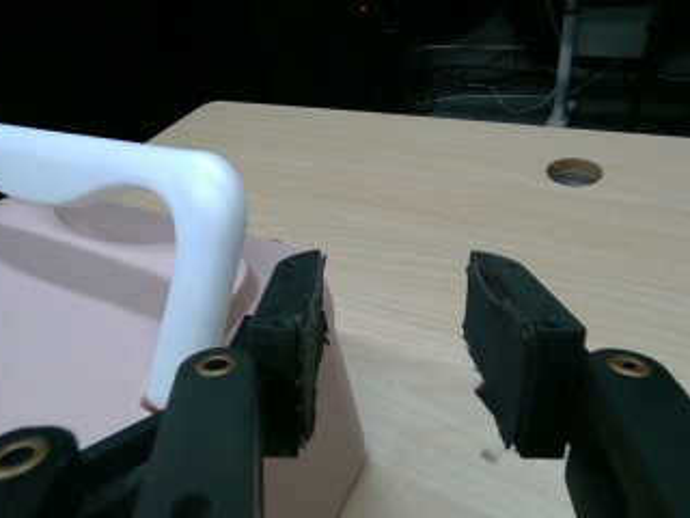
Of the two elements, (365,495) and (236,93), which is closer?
(365,495)

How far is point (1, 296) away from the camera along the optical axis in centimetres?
19.6

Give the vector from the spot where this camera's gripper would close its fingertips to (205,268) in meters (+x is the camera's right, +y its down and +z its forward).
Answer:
(-0.049, -0.004, 0.018)

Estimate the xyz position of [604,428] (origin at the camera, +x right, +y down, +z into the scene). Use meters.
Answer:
(0.034, 0.022, 0.060)

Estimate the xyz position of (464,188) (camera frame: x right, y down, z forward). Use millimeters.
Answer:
(115, -67, 448)

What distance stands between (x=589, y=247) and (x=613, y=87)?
6.049 feet

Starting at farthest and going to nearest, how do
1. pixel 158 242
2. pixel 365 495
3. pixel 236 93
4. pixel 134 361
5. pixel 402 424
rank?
pixel 236 93, pixel 402 424, pixel 365 495, pixel 158 242, pixel 134 361

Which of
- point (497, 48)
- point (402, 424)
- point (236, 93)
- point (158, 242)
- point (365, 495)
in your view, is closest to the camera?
point (158, 242)

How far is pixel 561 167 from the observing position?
18.04 inches

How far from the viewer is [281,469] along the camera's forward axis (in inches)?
7.11

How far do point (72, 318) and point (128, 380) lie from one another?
4.5cm

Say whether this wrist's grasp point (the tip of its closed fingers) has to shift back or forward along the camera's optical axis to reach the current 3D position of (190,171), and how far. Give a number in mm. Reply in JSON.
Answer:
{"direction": "forward", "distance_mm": 21}

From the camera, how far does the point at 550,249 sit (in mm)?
368

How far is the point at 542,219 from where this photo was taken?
395 millimetres

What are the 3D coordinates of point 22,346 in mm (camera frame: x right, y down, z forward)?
(-118, 32, 173)

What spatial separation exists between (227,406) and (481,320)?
53 mm

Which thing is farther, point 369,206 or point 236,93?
point 236,93

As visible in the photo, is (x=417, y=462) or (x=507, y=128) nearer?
(x=417, y=462)

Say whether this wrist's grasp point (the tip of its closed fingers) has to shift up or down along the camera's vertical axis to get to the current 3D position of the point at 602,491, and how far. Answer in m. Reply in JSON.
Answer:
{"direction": "down", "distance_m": 0.026}

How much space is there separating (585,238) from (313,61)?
5.063 feet

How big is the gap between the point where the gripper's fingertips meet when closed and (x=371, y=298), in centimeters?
25.0

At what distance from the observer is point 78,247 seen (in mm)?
210

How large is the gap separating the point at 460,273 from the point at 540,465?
0.153m

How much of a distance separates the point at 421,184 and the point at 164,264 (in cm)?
31.9

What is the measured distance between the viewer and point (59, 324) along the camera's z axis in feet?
0.582

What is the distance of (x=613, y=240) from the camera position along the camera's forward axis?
0.362 metres

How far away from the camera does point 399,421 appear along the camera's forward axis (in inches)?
11.11
